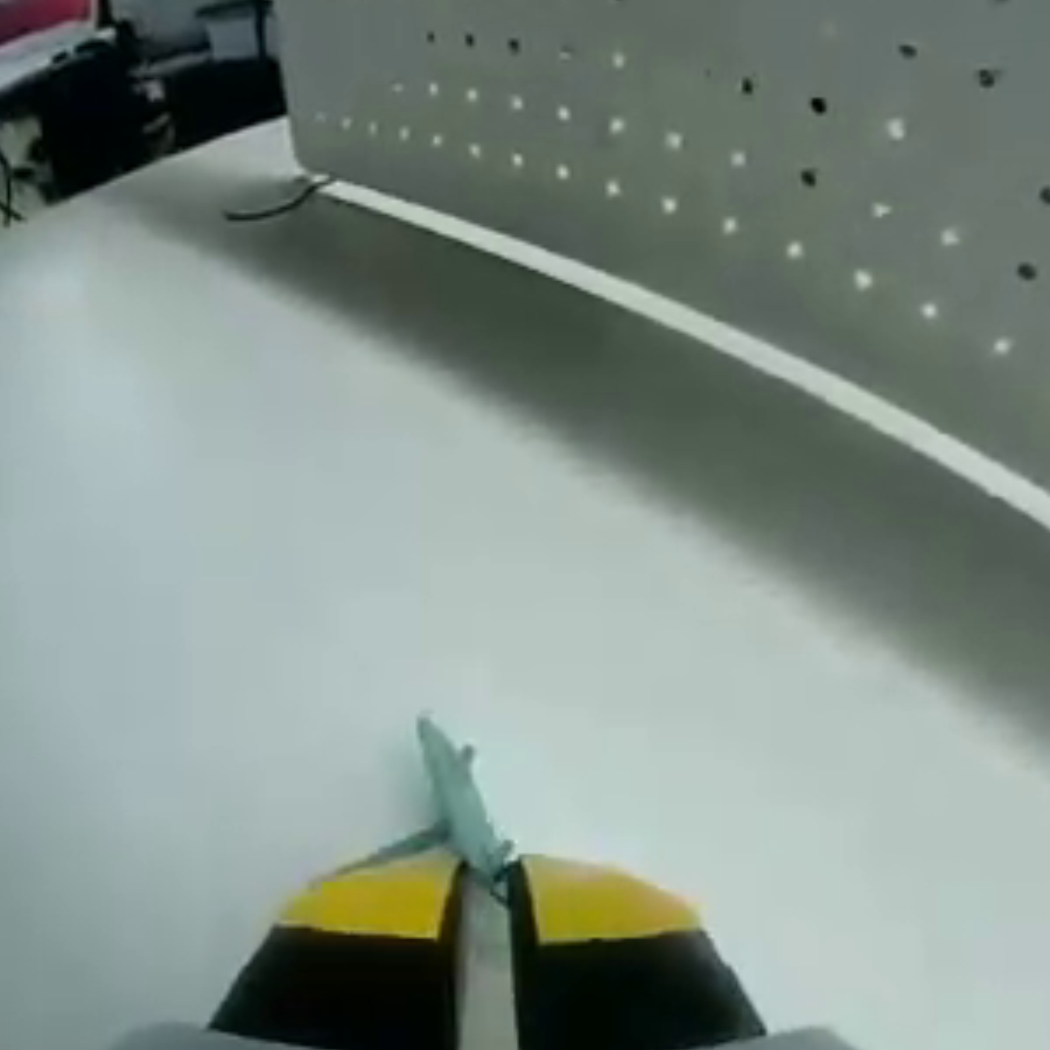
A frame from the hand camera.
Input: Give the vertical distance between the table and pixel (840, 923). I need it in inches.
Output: about 0.0 in
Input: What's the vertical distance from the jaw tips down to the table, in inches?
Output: about 0.8 in
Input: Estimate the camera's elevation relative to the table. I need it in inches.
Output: about 5.9 in
